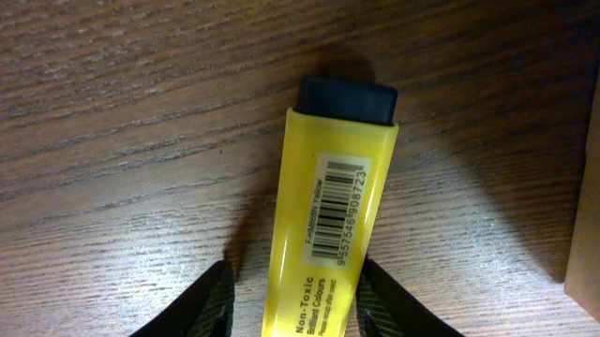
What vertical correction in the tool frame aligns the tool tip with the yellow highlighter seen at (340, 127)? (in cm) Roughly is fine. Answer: Up by 5 centimeters
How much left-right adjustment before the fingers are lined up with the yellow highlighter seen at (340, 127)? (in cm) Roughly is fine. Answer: Right by 1 centimeter
